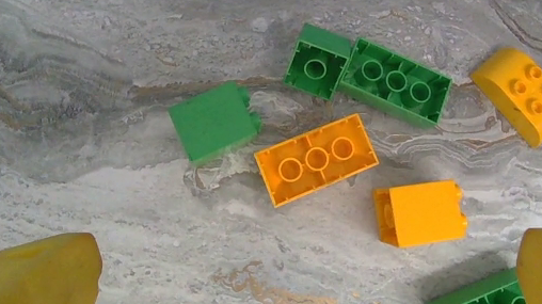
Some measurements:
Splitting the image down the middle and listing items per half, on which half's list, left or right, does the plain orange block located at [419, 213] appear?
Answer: Right
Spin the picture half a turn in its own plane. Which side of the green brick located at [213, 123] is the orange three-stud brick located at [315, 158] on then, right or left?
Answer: Left
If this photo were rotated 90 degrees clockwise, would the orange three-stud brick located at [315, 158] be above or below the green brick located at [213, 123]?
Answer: Below
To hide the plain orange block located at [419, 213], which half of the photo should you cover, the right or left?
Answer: Right
